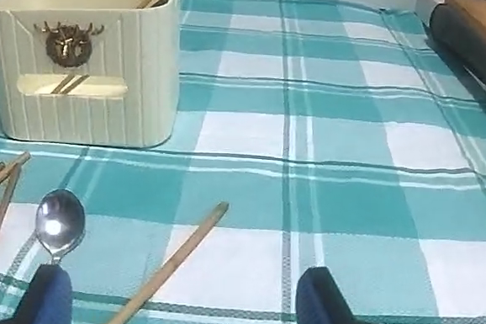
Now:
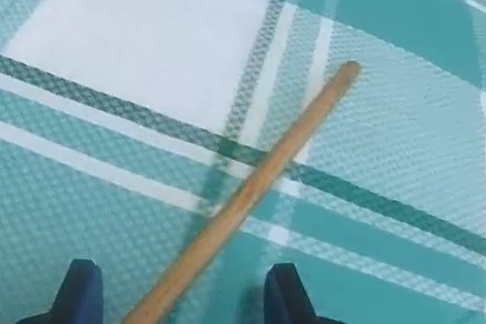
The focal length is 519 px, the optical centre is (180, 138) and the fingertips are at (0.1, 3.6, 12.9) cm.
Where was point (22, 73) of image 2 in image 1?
[168, 308]
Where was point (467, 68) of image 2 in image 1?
[407, 230]
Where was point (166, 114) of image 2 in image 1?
[251, 310]
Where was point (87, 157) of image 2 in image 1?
out of view
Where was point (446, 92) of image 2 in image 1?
[397, 249]
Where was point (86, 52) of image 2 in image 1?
[195, 289]
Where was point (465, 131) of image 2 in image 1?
[414, 266]
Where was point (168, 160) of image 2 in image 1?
out of view
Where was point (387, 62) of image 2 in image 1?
[357, 246]
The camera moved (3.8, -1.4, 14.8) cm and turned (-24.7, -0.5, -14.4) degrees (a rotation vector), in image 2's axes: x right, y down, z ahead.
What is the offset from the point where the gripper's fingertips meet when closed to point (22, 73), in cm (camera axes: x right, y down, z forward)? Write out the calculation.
Match in image 1: (168, 308)
Lens distortion: small
Corrected for the turn = (168, 308) rotated by (24.7, 0.5, 14.4) degrees = (160, 73)
Disparity in x = 160 − 22 = 138 px
Pixels from centre = 160 − 180 = -20 px
Depth = (focal length × move right − pixels from centre × move ahead) / disparity = (519 × 3.8 − (-20) × 14.8) / 138 = (1972.2 − (-296)) / 138 = 2268.2 / 138 = 16.4 cm
Right of the camera ≈ -5.2 cm
Down from the camera ≈ -2.1 cm
From the fingertips = (right, down, depth) − fingertips = (-5.2, -2.1, 16.4) − (0.1, 3.6, 12.9) = (-5.3, -5.7, 3.5) cm
Would closing now pinch that exact spot? no
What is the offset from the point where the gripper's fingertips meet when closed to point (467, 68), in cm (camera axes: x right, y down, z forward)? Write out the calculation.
Match in image 1: (407, 230)
Lens distortion: too large to triangulate
Depth by eye ≈ 20.4 cm
Right of the camera ≈ 12.8 cm
Down from the camera ≈ -3.1 cm
From the fingertips = (right, down, depth) − fingertips = (12.8, -3.1, 20.4) − (0.1, 3.6, 12.9) = (12.7, -6.7, 7.5) cm
Would closing now pinch that exact spot? no
